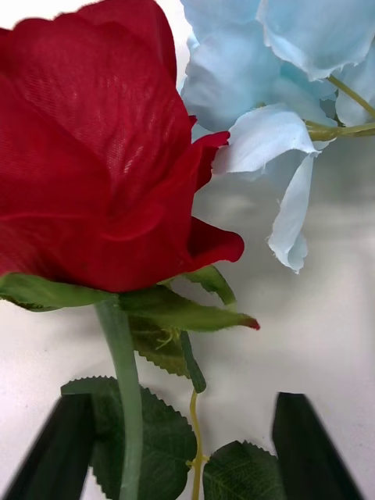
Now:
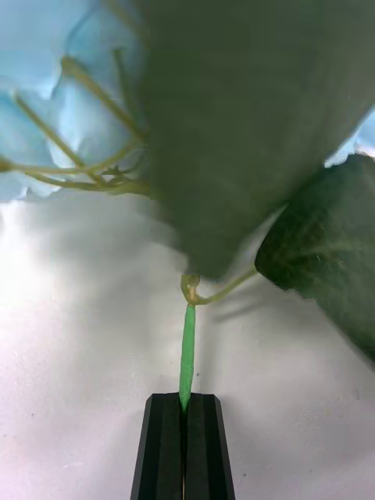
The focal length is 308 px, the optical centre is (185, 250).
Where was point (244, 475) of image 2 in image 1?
out of view
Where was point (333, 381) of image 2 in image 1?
out of view
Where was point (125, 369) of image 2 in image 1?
[343, 280]
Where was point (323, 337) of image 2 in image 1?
out of view
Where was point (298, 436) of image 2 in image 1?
out of view
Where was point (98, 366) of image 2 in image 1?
[321, 270]
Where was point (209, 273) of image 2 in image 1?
out of view
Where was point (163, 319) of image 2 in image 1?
out of view
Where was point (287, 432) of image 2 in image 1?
out of view
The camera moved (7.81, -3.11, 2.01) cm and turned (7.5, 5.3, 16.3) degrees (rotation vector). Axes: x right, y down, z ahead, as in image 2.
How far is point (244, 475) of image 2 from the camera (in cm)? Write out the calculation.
Same point in image 1: out of view, so can't triangulate
Depth ~ 10.1 cm
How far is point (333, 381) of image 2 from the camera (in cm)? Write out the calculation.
Same point in image 1: out of view, so can't triangulate
Depth ~ 10.9 cm
